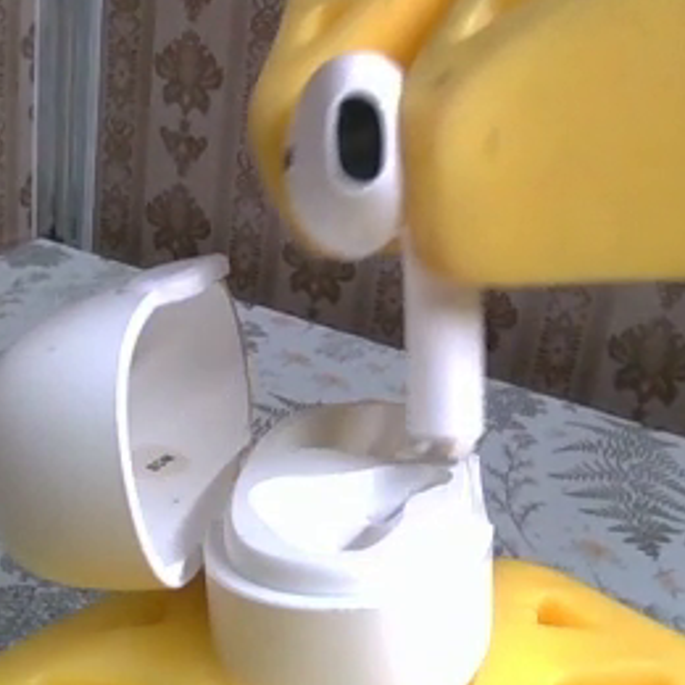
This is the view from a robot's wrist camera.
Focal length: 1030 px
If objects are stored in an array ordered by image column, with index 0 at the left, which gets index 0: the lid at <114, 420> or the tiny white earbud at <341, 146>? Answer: The lid.
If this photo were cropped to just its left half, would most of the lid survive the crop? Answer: Yes.
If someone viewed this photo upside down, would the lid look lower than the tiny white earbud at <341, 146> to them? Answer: No.
